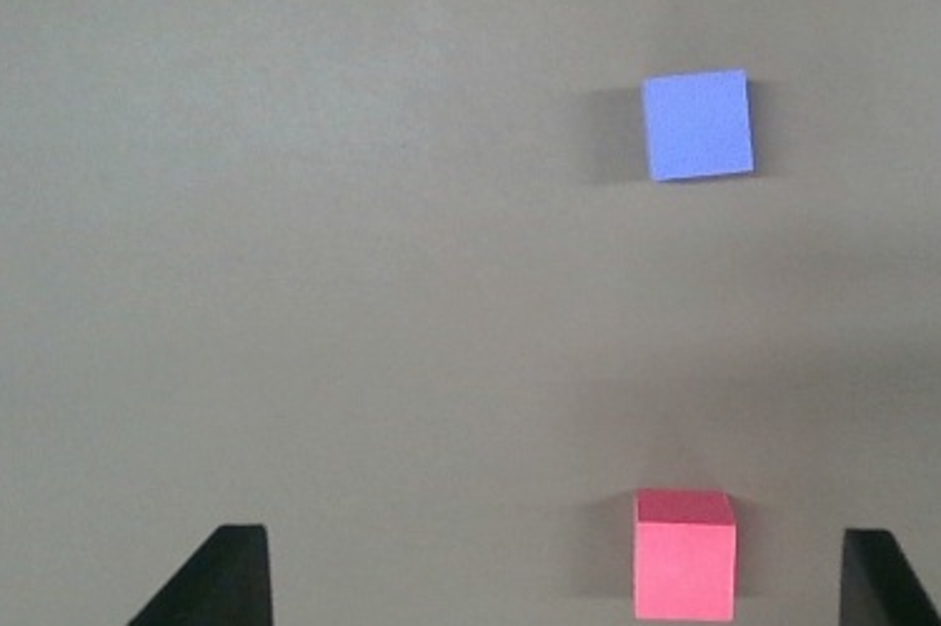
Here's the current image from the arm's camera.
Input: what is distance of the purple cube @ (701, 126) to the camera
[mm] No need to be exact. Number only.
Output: 579
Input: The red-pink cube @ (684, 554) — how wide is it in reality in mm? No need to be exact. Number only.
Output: 64
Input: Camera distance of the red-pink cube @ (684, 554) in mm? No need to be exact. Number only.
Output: 599
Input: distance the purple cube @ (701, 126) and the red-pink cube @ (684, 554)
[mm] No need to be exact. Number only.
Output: 264
